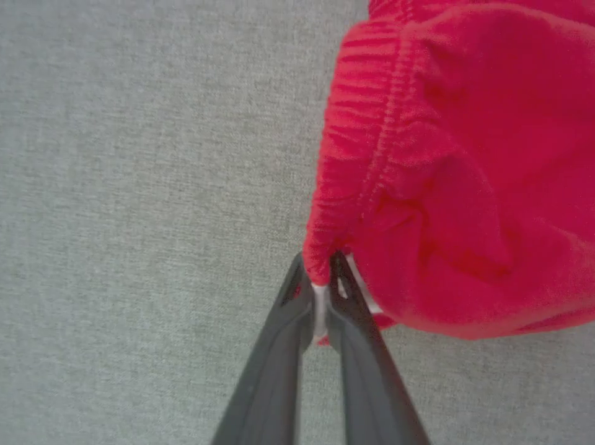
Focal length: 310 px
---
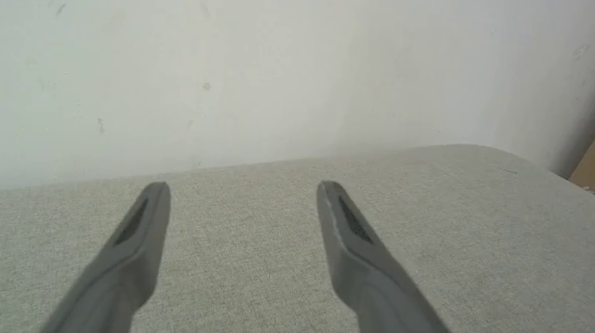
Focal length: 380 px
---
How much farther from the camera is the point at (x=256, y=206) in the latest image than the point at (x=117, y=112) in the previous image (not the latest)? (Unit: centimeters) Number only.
16.6
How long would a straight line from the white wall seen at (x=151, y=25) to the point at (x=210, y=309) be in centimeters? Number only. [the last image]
30.9
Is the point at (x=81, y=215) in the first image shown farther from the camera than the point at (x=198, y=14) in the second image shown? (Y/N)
N
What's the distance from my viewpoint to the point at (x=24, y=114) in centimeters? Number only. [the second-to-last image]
14.6
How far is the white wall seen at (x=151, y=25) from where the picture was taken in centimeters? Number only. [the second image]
38.5
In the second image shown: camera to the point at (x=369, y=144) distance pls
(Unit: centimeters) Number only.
64.7
